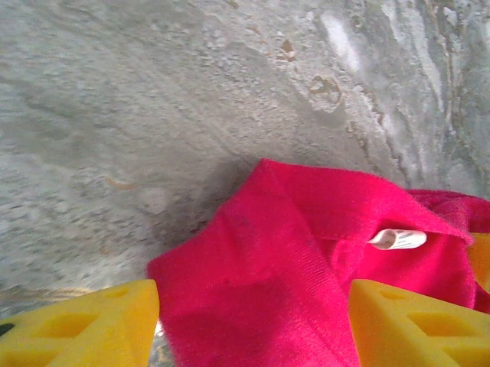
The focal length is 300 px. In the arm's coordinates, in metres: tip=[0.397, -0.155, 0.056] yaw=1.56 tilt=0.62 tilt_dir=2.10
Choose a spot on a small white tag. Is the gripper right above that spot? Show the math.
Small white tag: at (388, 238)
Where the gripper would land: (227, 275)
Offset right in the picture ~ 0.079 m
Offset up in the picture ~ 0.003 m
Picture right, in the arm's axes = (cos(yaw), sin(yaw)) = (cos(1.56), sin(1.56)) = (0.011, 1.000)
Picture up, in the arm's axes = (-sin(yaw), cos(yaw)) = (-1.000, 0.011)
Move = offset right * picture right + offset up * picture up = 0.079 * (0.011, 1.000) + 0.003 * (-1.000, 0.011) = (-0.002, 0.079) m
Target = tip + move = (0.397, -0.155) + (-0.002, 0.079) = (0.395, -0.076) m
Length of the move = sqrt((-0.002)**2 + 0.079**2) = 0.079 m
Lined up (within 0.02 m)? 0.079 >= 0.02, so no
